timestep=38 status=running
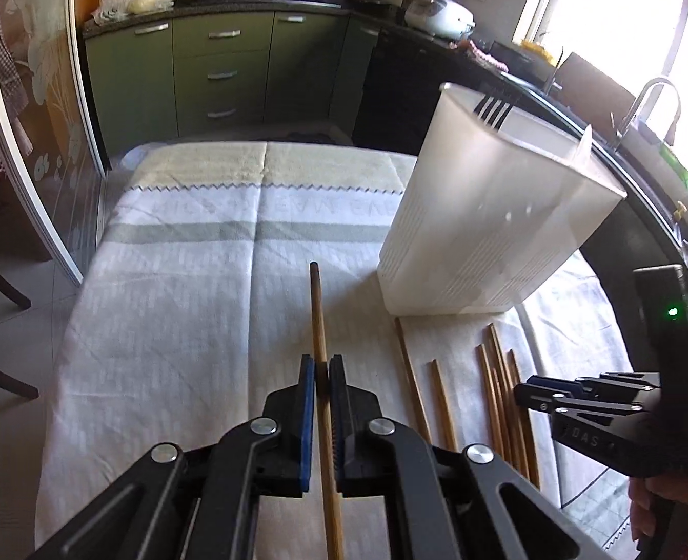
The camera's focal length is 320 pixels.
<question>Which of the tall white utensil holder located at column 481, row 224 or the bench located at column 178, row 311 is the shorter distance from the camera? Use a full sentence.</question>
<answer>Between the tall white utensil holder located at column 481, row 224 and the bench located at column 178, row 311, the one more in the foreground is the tall white utensil holder.</answer>
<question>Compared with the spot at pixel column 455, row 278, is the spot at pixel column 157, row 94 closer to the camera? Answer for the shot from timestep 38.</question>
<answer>No.</answer>
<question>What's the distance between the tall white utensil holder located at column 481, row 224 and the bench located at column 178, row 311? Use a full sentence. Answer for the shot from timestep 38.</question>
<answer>The distance from the tall white utensil holder located at column 481, row 224 to the bench located at column 178, row 311 is 20.4 centimetres.</answer>
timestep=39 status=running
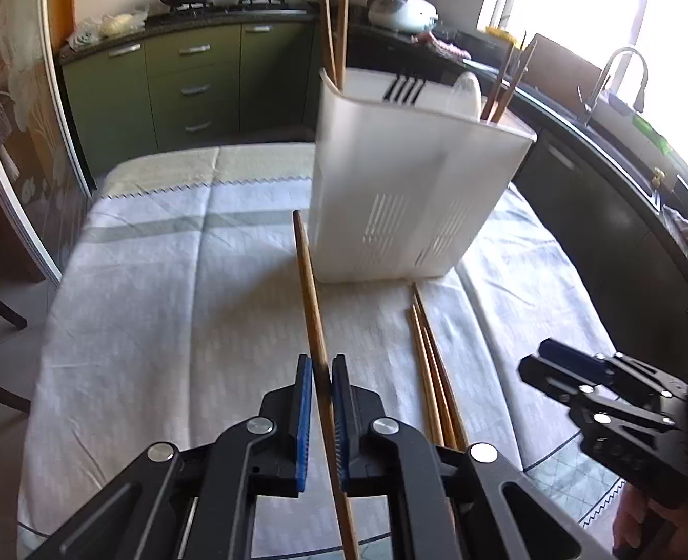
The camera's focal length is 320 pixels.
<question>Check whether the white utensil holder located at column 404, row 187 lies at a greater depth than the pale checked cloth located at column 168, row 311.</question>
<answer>No.</answer>
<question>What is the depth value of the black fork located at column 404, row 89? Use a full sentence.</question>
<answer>The camera sees the black fork located at column 404, row 89 at a depth of 19.1 centimetres.</answer>
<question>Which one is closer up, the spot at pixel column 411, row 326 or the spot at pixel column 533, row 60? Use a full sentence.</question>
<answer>Between the spot at pixel column 411, row 326 and the spot at pixel column 533, row 60, the one that comes first in depth is the spot at pixel column 411, row 326.</answer>
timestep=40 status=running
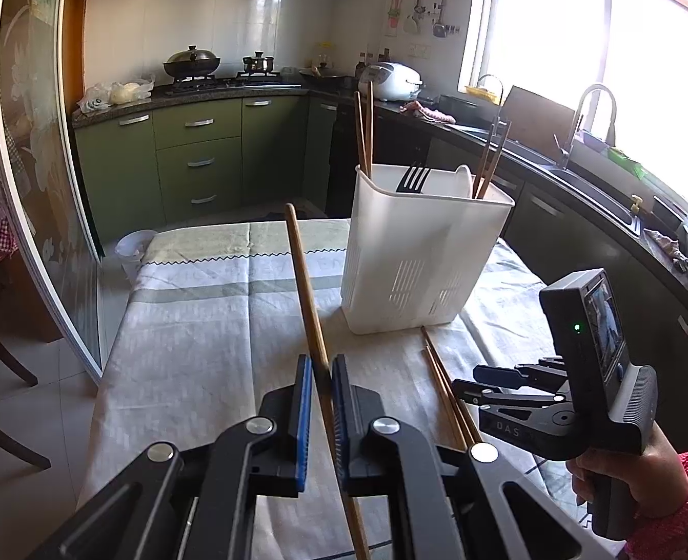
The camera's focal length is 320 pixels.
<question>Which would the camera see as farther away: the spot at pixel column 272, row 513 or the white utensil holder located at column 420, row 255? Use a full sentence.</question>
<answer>In this photo, of the spot at pixel column 272, row 513 and the white utensil holder located at column 420, row 255, the more distant one is the white utensil holder located at column 420, row 255.</answer>
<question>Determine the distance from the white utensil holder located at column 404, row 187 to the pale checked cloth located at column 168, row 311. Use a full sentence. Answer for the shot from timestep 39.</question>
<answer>A straight line from the white utensil holder located at column 404, row 187 to the pale checked cloth located at column 168, row 311 would be 19.6 centimetres long.</answer>
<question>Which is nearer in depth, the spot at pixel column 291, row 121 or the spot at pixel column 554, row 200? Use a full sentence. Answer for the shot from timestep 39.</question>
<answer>Of the two, the spot at pixel column 291, row 121 and the spot at pixel column 554, row 200, the one nearest the camera is the spot at pixel column 554, row 200.</answer>
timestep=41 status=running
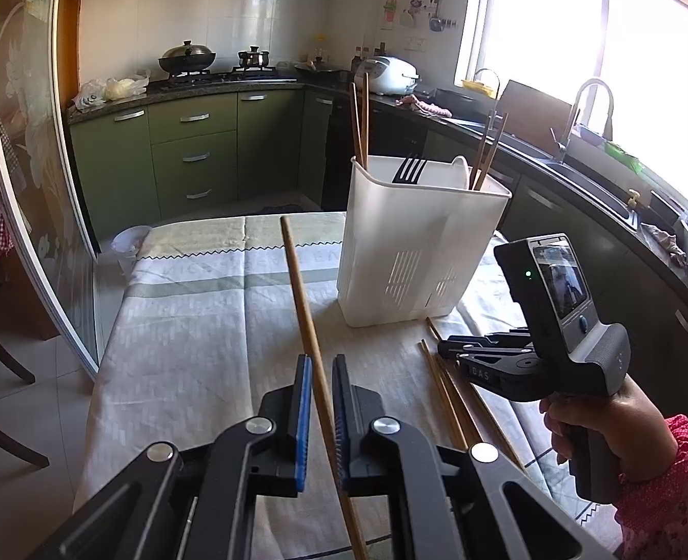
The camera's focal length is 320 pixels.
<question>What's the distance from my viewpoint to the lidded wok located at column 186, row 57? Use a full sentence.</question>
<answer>In camera coordinates, the lidded wok located at column 186, row 57 has a depth of 116.8 centimetres.</answer>
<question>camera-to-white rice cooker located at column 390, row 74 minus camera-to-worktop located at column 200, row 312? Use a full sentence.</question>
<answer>Relative to the worktop located at column 200, row 312, the white rice cooker located at column 390, row 74 is further back by 100.5 centimetres.</answer>
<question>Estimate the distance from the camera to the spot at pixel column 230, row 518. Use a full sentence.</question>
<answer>The estimated depth of the spot at pixel column 230, row 518 from the camera is 4.3 centimetres.</answer>
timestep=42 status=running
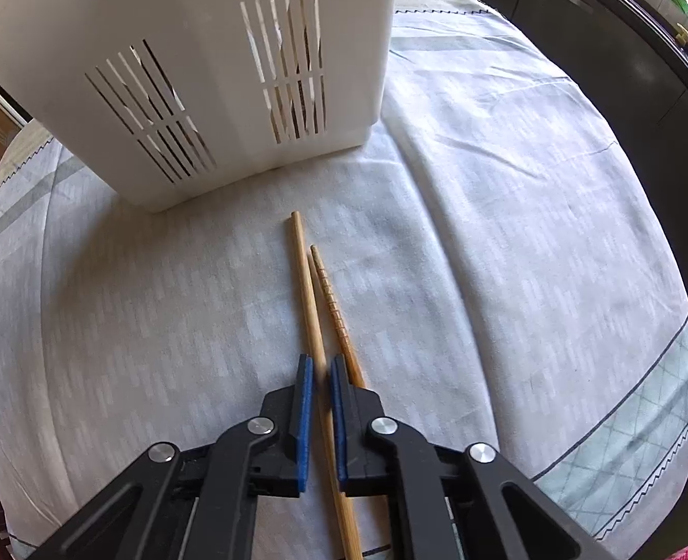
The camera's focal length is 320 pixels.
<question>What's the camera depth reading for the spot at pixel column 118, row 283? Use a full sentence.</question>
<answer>Along the camera's viewing axis, the spot at pixel column 118, row 283 is 13.7 centimetres out.</answer>
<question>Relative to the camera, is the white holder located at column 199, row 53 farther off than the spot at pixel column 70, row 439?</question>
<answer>No.</answer>
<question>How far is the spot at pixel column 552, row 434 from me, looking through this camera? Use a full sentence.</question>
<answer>The range from the camera to the spot at pixel column 552, row 434 is 11.9 centimetres.</answer>
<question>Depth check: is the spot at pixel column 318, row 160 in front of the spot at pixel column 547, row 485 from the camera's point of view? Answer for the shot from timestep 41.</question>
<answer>No.</answer>
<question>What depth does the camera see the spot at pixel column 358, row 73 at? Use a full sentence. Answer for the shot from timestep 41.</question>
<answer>The distance from the camera to the spot at pixel column 358, row 73 comes out to 140.1 centimetres.</answer>
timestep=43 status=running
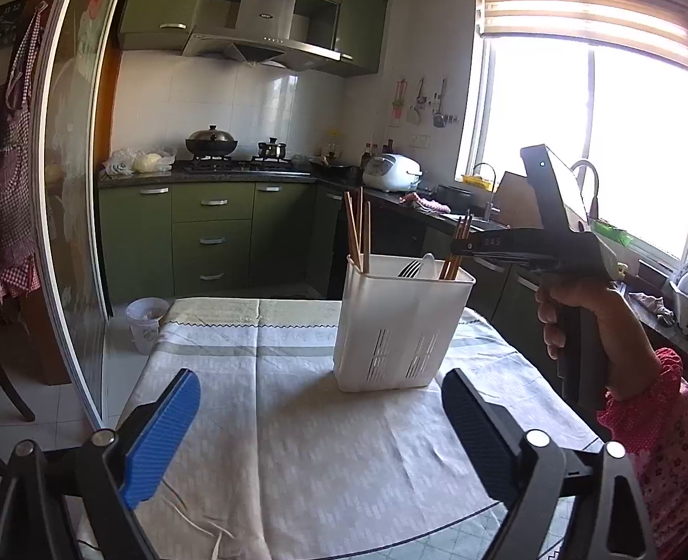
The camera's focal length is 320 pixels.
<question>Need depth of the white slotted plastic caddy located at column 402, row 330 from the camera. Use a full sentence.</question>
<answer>From the viewpoint of this photo, the white slotted plastic caddy located at column 402, row 330 is 34.2 centimetres away.</answer>
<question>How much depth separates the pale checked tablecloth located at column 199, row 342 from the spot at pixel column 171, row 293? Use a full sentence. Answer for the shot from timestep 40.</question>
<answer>The distance from the camera to the spot at pixel column 171, row 293 exceeds that to the pale checked tablecloth located at column 199, row 342 by 4.5 centimetres.</answer>
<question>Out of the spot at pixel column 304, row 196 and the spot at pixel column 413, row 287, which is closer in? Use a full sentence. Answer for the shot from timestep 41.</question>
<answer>Between the spot at pixel column 413, row 287 and the spot at pixel column 304, row 196, the nearer to the camera turns out to be the spot at pixel column 413, row 287.</answer>
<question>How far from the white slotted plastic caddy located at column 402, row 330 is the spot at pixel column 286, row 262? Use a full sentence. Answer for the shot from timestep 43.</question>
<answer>In the real scene, the spot at pixel column 286, row 262 and the white slotted plastic caddy located at column 402, row 330 are separated by 173.1 centimetres, point to point.</answer>
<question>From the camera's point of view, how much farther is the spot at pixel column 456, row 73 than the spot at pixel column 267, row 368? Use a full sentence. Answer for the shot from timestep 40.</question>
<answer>Behind the spot at pixel column 267, row 368, at a greater camera distance, sits the spot at pixel column 456, row 73, by 110.7 centimetres.</answer>
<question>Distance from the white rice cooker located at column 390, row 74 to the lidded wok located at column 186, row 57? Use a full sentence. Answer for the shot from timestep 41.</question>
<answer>The distance of the lidded wok located at column 186, row 57 from the white rice cooker located at column 390, row 74 is about 104.3 centimetres.</answer>
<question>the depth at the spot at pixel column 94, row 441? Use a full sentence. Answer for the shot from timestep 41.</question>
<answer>The picture puts the spot at pixel column 94, row 441 at a depth of 17.2 centimetres.</answer>
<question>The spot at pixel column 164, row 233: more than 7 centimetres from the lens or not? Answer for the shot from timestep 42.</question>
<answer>Yes.</answer>
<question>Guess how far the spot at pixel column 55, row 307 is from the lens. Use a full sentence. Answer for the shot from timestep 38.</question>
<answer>Relative to the camera, the spot at pixel column 55, row 307 sits at a depth of 79.9 centimetres.</answer>
